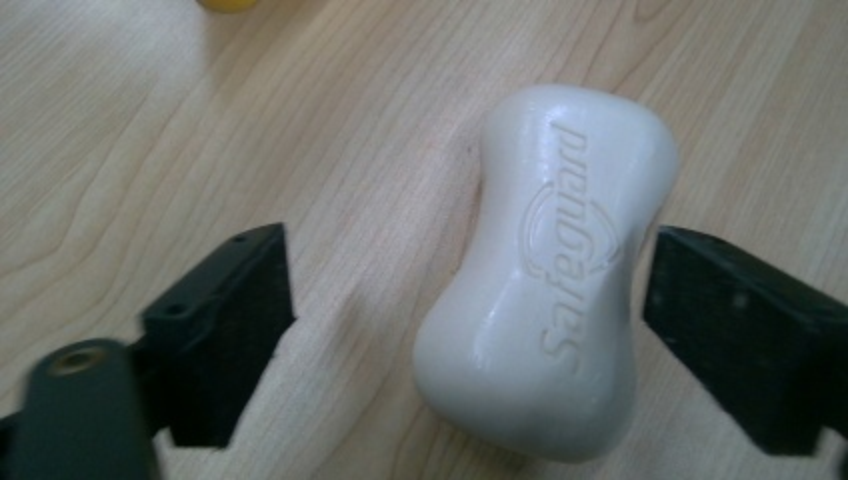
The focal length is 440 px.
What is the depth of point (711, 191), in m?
0.129
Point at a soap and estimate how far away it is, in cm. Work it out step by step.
Pixel: (551, 271)
Edges: (510, 449), (575, 89)
Size in the image = √((575 − 510)² + (449 − 89)²) = 366 px
True size ≈ 8.9 cm
Distance from the camera = focal length × true size ÷ size in the image = 440 × 8.9 ÷ 366 = 10.7 cm
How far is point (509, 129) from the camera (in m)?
0.112
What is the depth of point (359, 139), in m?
0.139
